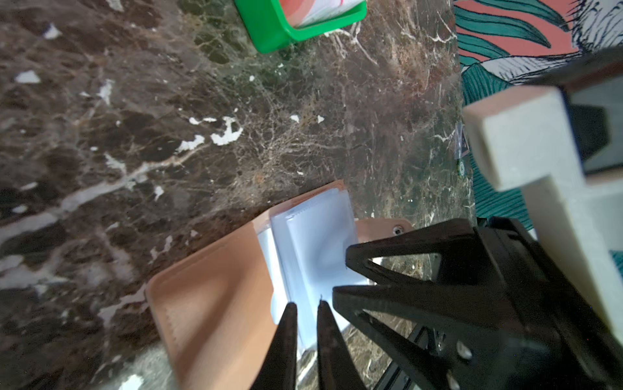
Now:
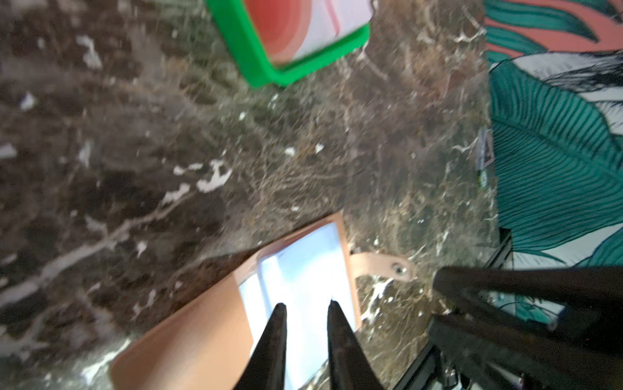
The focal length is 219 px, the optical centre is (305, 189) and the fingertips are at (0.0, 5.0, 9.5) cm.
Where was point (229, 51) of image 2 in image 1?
[240, 15]
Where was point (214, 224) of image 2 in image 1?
[227, 178]
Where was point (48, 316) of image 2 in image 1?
[66, 250]
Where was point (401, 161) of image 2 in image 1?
[392, 142]
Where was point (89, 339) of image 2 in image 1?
[107, 278]
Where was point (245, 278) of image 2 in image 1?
[262, 229]
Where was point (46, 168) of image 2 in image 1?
[68, 100]
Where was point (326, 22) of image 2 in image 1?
out of view
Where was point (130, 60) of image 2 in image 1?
[150, 9]
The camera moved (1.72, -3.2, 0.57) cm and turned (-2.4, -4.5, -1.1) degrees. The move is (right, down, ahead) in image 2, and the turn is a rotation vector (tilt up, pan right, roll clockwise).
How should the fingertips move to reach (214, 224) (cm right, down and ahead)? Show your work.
Same point in image 1: (227, 178)
Lens distortion: small
Without the rotation = (227, 178) rotated by (2.4, 4.5, 1.1) degrees = (246, 168)
Shift in y = 168 − 224 = -56 px
Pixels from centre = 168 − 189 = -21 px
Depth = (focal length × move down − pixels from centre × move ahead) / shift = (219 × (-3.2) − (-21) × 0.57) / (-56) = (-700.8 − (-11.97)) / (-56) = -688.83 / (-56) = 12.3 cm
Right of the camera ≈ -5.1 cm
Down from the camera ≈ 1.8 cm
Offset = (right, down, depth) − fingertips = (-5.1, 1.8, 12.3) − (0.0, 5.0, 9.5) = (-5.1, -3.2, 2.8) cm
Is that point where the fingertips would close? no
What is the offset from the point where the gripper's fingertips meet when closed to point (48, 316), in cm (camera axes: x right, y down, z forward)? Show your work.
Same point in image 1: (66, 250)
Lens distortion: small
Without the rotation = (66, 250) rotated by (2.4, 4.5, 1.1) degrees = (102, 232)
Shift in y = 232 − 316 = -84 px
Pixels from centre = 232 − 189 = 43 px
Depth = (focal length × move down − pixels from centre × move ahead) / shift = (219 × (-3.2) − 43 × 0.57) / (-84) = (-700.8 − 24.51) / (-84) = -725.31 / (-84) = 8.6 cm
Right of the camera ≈ -10.2 cm
Down from the camera ≈ 4.7 cm
Offset = (right, down, depth) − fingertips = (-10.2, 4.7, 8.6) − (0.0, 5.0, 9.5) = (-10.2, -0.3, -0.9) cm
Is that point where the fingertips would close? no
